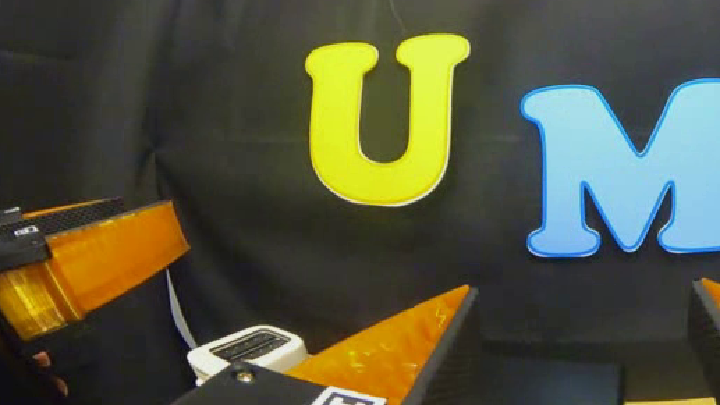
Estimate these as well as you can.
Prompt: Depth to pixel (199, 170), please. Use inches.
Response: 38.8 in

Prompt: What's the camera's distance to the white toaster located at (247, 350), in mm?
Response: 762 mm

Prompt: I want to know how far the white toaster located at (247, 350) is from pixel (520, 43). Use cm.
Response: 76.2 cm

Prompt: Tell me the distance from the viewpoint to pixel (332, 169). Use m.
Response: 0.809 m

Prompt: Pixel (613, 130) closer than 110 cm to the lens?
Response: yes

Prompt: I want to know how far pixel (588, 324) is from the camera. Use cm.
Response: 62.5 cm

